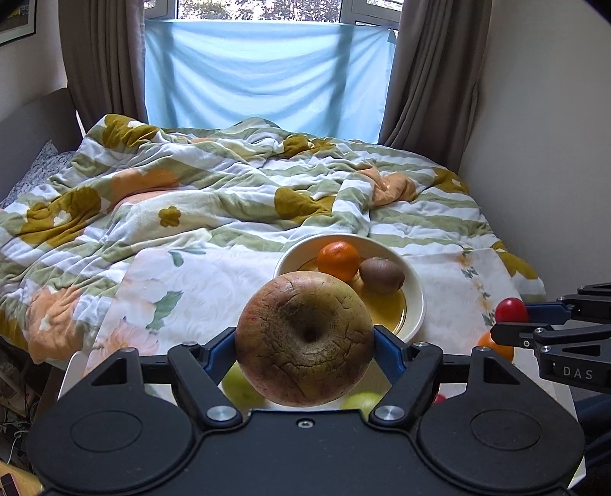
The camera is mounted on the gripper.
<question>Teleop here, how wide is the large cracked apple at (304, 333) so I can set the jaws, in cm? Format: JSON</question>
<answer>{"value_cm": 6.1}</answer>
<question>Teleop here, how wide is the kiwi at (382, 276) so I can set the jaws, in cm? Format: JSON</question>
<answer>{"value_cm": 6.1}</answer>
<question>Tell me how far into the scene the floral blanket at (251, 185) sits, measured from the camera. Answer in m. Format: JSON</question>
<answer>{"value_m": 0.808}</answer>
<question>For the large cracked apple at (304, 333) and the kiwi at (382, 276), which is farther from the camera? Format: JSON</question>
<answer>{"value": "kiwi"}</answer>
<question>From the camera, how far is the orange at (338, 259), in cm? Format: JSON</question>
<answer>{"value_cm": 35.5}</answer>
